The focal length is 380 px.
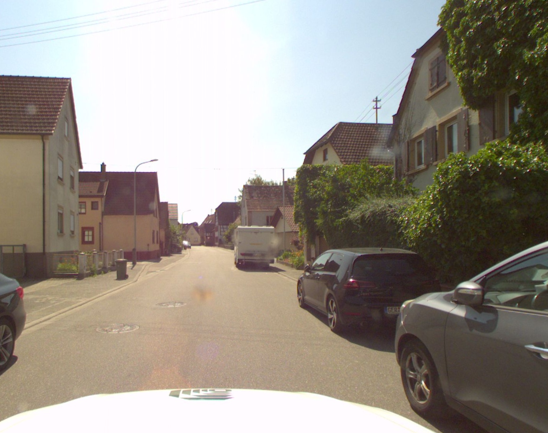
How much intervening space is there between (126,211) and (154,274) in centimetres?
1672

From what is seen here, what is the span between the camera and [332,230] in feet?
48.1

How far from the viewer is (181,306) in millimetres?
9021

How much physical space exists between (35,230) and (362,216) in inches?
547

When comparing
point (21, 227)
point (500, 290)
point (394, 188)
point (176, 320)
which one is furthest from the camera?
point (21, 227)

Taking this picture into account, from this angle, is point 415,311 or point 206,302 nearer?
point 415,311

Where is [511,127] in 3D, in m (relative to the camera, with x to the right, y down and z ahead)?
(5.19, -1.96, 10.22)

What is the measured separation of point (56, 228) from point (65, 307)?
399 inches

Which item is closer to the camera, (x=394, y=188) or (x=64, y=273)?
(x=394, y=188)

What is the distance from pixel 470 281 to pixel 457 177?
4381mm

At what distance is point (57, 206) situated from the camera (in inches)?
687

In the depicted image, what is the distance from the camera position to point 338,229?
552 inches

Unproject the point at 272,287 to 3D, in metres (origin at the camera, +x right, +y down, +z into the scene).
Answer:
(-0.17, 2.51, 13.86)

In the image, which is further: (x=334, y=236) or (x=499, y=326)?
(x=334, y=236)

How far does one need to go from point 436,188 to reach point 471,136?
5.94m

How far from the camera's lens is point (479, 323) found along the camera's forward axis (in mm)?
2907

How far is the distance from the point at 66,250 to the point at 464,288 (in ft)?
68.4

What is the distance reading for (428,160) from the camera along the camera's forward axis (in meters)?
14.4

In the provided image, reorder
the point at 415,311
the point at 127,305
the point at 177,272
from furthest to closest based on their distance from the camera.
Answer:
the point at 177,272 → the point at 127,305 → the point at 415,311

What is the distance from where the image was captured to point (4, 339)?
4.27 meters

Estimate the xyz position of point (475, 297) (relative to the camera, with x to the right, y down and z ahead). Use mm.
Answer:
(1352, 572, 2992)

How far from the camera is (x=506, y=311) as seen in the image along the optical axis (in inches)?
107

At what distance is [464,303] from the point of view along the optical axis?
3149 mm
